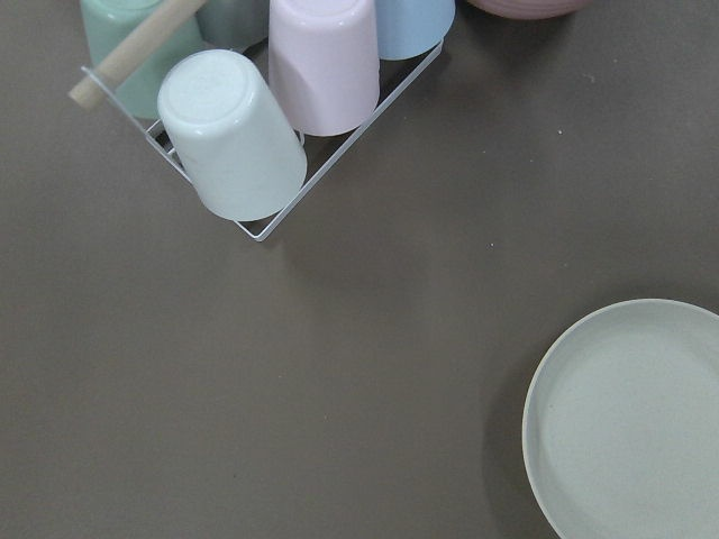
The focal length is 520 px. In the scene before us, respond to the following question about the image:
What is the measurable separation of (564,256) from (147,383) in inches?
13.35

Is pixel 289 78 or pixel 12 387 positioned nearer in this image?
pixel 289 78

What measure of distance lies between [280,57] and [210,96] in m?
0.05

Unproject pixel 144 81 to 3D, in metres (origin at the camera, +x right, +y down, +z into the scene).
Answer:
(-0.127, -0.113, 0.307)

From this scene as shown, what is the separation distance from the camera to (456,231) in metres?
0.42

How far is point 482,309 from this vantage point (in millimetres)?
406

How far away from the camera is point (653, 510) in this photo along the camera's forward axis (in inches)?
14.88

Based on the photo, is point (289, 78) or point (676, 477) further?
point (676, 477)

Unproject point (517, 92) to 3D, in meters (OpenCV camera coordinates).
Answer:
(0.130, -0.149, 0.433)

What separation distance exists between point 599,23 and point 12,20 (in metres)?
0.51

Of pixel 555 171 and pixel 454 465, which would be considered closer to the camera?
pixel 454 465

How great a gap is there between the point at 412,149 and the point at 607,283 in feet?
0.61

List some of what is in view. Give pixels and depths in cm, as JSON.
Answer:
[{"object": "plate", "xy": [629, 421], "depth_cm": 38.8}]

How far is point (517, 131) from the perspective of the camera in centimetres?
42.8

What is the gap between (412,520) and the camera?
38.3cm

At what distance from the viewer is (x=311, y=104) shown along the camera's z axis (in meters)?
0.32

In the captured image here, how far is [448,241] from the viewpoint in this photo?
41.5 centimetres

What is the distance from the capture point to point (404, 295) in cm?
40.9
